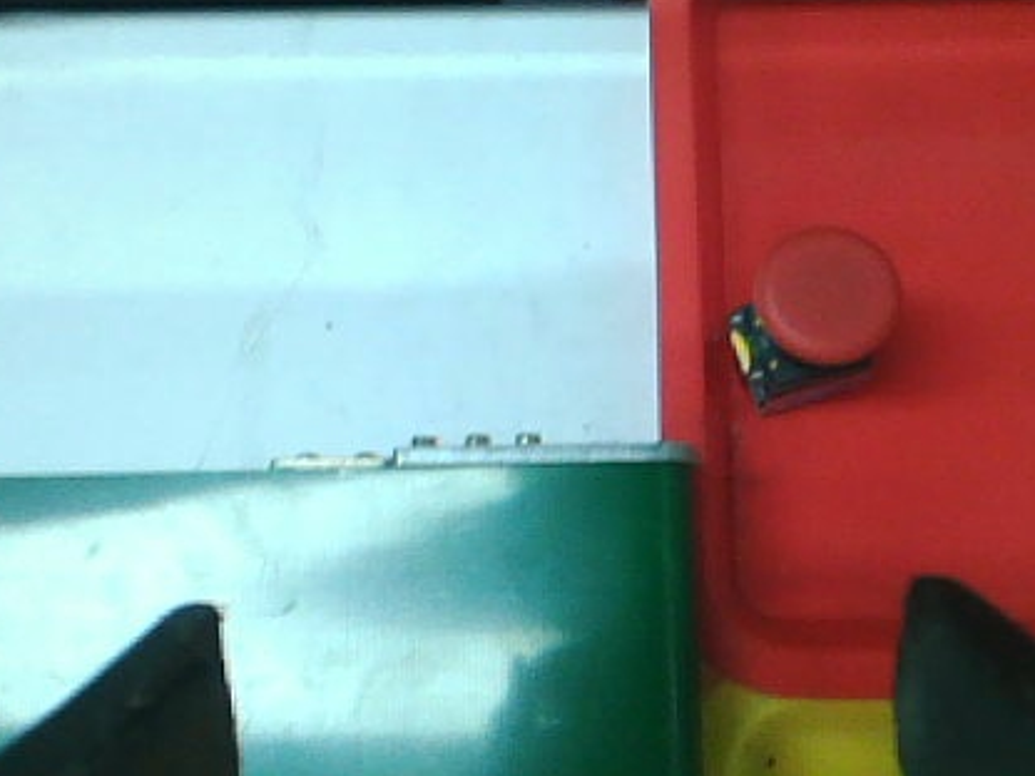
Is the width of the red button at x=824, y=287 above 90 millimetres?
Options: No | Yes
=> No
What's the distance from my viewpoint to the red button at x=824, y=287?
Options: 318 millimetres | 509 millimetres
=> 318 millimetres
